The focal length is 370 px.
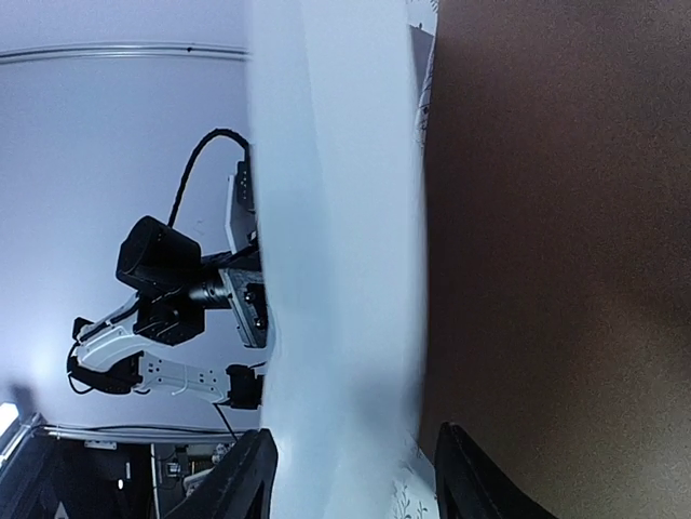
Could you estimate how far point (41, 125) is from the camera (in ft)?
2.199

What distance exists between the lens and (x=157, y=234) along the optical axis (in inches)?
11.29

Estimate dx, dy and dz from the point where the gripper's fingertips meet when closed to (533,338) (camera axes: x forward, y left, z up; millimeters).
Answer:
(72, -92, 12)

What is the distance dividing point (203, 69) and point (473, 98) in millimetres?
837

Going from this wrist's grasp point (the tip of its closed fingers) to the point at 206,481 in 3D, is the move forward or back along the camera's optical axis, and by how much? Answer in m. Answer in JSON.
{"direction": "back", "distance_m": 0.028}

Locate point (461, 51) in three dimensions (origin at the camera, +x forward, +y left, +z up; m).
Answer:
(0.221, -0.080, 0.144)

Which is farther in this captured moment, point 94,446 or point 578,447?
point 94,446

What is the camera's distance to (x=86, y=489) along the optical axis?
830 millimetres

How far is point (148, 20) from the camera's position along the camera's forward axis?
61.8cm

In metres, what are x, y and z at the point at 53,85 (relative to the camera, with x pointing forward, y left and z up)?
(0.667, 0.760, 0.443)

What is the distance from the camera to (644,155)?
0.109 m

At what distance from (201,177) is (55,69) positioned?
20.90 inches

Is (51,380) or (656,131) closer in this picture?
(656,131)

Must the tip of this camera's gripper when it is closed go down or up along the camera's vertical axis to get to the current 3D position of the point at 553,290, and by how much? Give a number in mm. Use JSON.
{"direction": "up", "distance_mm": 37}

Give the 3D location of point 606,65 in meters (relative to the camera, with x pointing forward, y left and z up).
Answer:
(0.119, -0.114, 0.085)

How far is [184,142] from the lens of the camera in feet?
2.680

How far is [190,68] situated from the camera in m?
0.797

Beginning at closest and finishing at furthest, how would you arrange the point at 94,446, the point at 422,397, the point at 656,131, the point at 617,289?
the point at 656,131 → the point at 617,289 → the point at 422,397 → the point at 94,446

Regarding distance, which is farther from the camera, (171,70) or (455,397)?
(171,70)

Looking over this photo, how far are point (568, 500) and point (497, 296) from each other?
0.384 ft

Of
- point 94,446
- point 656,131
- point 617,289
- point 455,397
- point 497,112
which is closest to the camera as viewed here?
point 656,131

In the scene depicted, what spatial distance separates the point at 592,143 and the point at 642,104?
31 millimetres

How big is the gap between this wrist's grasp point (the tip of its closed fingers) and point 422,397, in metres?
0.184

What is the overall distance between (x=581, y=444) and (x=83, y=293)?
0.995 meters

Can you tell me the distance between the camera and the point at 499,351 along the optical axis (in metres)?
0.188

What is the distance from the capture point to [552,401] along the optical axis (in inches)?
5.87

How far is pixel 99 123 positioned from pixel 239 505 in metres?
0.971
